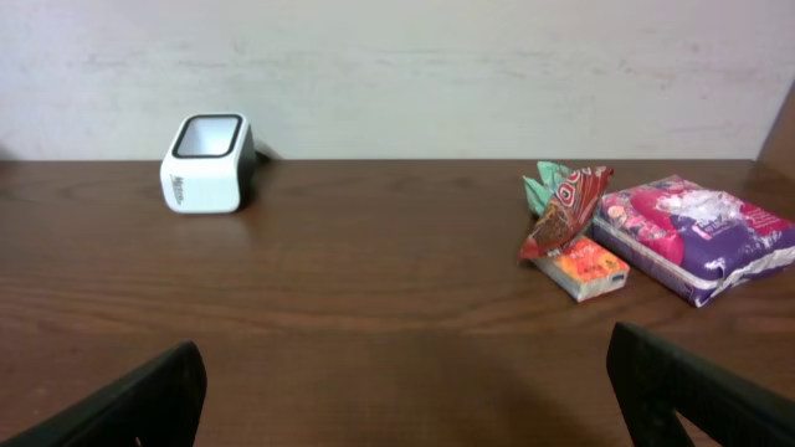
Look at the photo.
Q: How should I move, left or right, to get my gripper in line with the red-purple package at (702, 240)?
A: Easy: right.
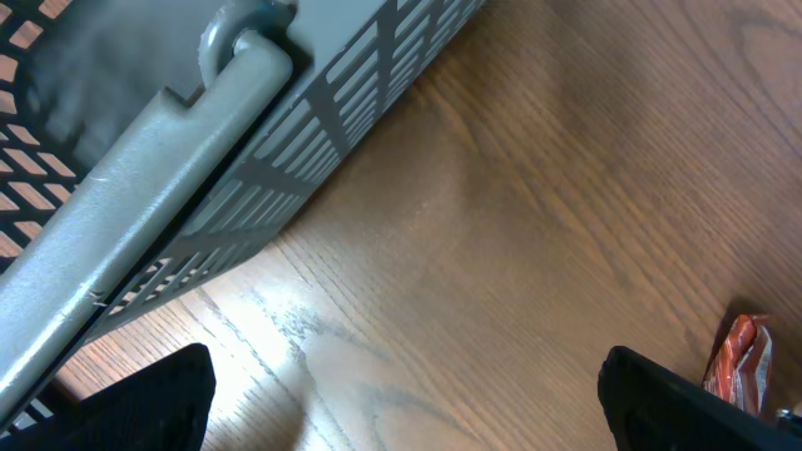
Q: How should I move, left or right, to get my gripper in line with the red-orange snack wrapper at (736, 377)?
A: Easy: right.
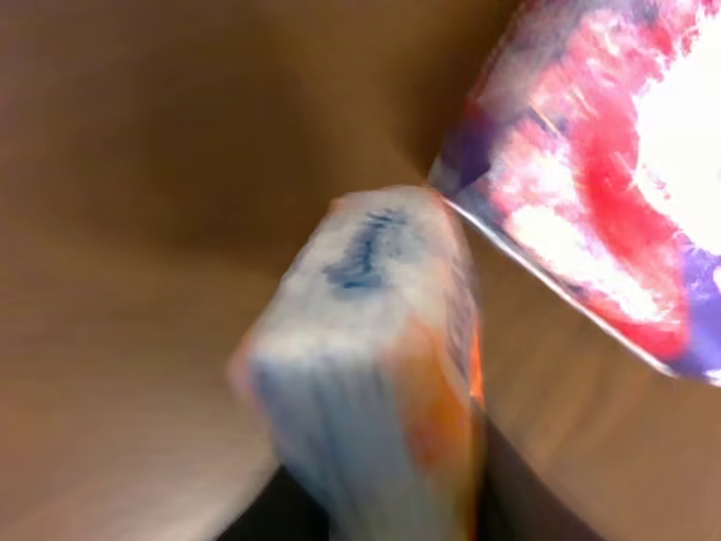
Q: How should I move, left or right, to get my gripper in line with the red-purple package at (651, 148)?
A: Easy: right.
